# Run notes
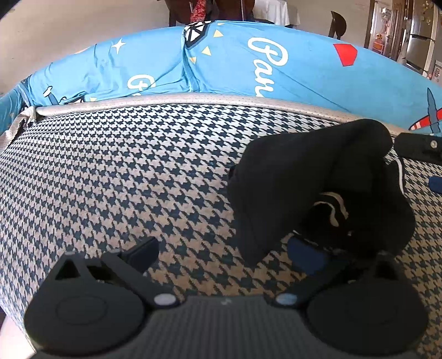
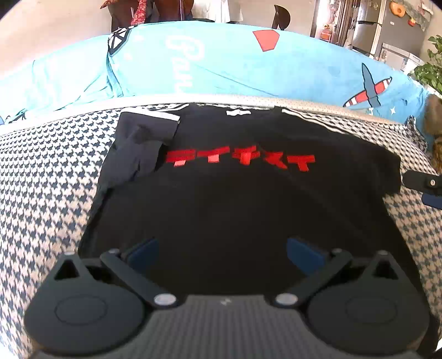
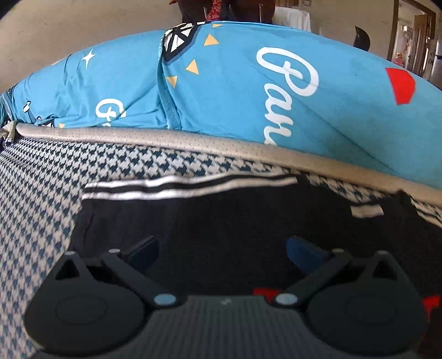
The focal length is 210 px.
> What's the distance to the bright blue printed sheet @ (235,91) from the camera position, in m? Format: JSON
{"result_m": 0.253}
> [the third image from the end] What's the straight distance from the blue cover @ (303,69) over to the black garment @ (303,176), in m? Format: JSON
{"result_m": 0.304}
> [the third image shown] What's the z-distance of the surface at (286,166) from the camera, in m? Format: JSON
{"result_m": 0.256}
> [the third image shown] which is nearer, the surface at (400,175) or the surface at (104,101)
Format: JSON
{"result": "surface at (400,175)"}
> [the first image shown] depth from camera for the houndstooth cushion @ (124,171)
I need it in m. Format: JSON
{"result_m": 0.280}
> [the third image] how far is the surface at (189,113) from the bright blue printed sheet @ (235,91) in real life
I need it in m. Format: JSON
{"result_m": 0.073}
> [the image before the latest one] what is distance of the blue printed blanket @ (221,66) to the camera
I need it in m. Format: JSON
{"result_m": 0.376}
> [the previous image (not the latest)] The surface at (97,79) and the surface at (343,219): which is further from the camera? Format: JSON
{"result": "surface at (97,79)"}
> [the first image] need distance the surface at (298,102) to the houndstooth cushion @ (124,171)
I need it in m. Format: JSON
{"result_m": 0.355}
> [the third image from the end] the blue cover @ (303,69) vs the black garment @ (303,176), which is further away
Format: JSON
{"result": "blue cover"}
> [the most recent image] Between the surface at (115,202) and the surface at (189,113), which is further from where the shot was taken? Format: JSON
{"result": "surface at (189,113)"}
